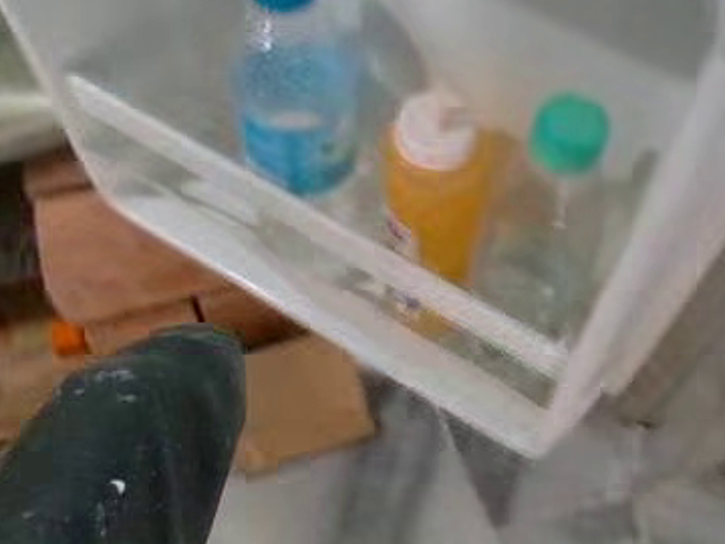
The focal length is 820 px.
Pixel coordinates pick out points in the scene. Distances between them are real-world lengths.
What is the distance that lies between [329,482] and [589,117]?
515 millimetres

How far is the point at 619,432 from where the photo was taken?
0.77 metres

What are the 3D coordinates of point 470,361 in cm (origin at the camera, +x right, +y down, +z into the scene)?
(6.0, 5.0, 45.0)

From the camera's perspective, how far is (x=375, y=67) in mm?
404

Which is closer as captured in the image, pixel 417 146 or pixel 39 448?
pixel 39 448

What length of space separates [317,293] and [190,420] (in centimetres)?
40.5

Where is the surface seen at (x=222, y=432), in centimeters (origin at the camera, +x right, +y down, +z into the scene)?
(-1.5, 1.8, 9.2)

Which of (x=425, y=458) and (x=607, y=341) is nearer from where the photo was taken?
(x=607, y=341)

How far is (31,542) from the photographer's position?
0.06m

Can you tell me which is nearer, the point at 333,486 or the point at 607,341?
the point at 607,341

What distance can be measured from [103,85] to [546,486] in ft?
1.70

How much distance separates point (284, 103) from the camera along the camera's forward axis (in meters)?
0.40

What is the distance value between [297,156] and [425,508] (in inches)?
17.26

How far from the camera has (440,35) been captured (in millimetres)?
371

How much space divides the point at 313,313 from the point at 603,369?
18.3 centimetres

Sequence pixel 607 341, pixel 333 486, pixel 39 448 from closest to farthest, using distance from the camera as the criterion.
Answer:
pixel 39 448
pixel 607 341
pixel 333 486

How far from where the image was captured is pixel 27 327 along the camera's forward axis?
84.4 cm

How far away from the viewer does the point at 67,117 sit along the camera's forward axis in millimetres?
477

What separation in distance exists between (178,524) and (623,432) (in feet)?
2.48

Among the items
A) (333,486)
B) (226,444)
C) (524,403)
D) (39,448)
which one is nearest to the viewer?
(39,448)

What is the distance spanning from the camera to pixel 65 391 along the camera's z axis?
79 mm

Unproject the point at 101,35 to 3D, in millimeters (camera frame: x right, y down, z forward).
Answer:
(-136, -124, 454)

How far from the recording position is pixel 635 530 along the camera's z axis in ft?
2.38
